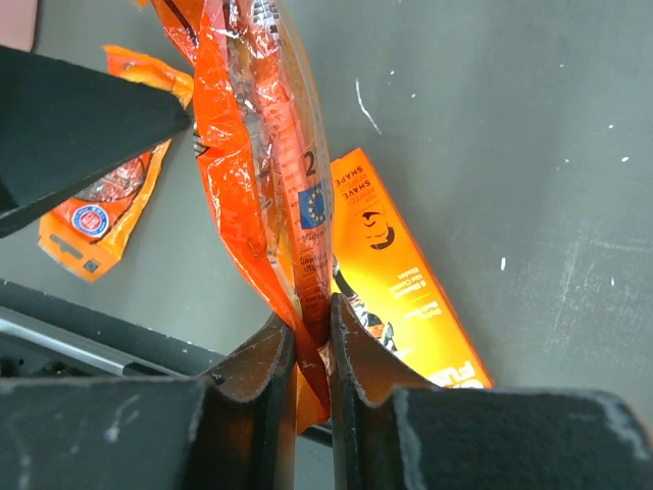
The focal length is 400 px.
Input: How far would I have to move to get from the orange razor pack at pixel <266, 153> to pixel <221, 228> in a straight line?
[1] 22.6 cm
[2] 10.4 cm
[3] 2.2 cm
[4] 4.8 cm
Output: 3
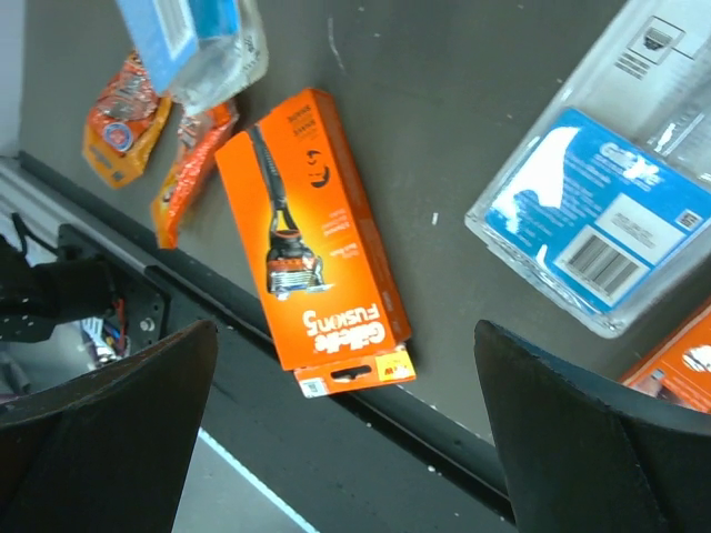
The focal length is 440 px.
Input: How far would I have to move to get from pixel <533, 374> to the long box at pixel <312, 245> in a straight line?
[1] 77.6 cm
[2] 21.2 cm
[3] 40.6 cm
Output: 2
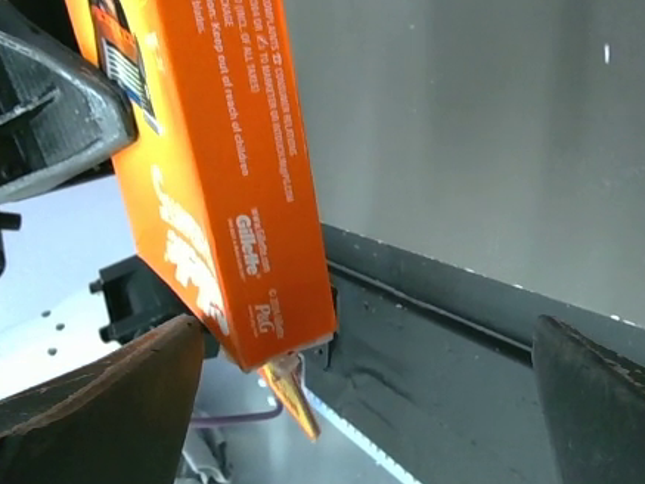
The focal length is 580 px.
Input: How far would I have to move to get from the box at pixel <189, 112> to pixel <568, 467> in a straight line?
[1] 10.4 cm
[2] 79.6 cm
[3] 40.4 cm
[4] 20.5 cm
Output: 1
